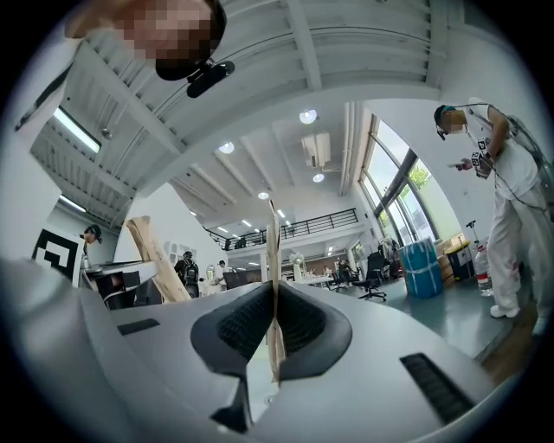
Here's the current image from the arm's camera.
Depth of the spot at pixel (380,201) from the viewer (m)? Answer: roughly 3.794 m
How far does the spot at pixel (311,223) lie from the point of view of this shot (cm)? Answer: roughly 616.0 cm
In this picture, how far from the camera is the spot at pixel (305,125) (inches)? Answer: roughly 159.7 in
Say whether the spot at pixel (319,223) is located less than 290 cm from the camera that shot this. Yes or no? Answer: no
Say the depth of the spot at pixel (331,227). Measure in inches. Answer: roughly 229.0 in
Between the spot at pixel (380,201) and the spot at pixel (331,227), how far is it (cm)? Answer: roughly 246.2 cm
